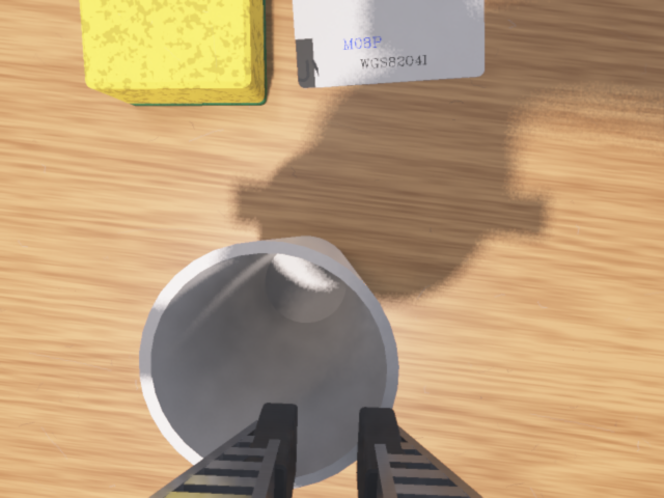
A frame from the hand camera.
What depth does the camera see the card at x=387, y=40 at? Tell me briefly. Roughly 19.4 centimeters from the viewpoint.
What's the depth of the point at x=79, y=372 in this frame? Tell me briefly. 22.1 centimeters.
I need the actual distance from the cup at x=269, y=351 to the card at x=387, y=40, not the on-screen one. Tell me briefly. About 14.8 centimeters, straight-line.
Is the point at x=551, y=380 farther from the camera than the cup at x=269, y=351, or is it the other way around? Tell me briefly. The more distant is the point at x=551, y=380.
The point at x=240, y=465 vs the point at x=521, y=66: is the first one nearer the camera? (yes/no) Yes
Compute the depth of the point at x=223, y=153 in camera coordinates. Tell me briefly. The depth is 20.3 centimeters.
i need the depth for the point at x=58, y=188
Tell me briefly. Approximately 20.8 centimeters.
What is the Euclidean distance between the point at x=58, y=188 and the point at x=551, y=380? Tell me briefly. Approximately 26.3 centimeters.
